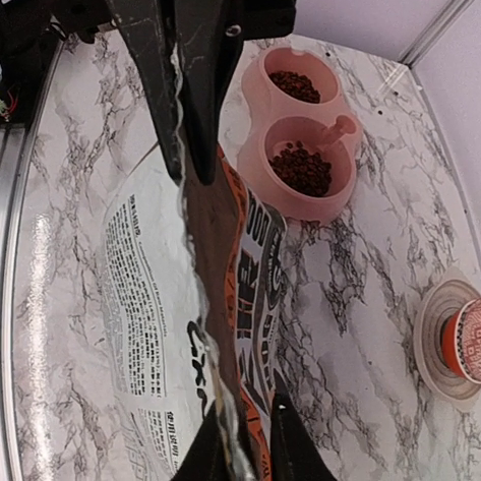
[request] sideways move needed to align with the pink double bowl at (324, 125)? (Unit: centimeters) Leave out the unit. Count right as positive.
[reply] 10.7
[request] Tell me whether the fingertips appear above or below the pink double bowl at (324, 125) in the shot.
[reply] below
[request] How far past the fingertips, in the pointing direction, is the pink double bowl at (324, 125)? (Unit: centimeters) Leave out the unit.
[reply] 41.8
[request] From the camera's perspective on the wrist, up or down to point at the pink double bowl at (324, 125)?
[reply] up
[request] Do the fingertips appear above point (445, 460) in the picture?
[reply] yes
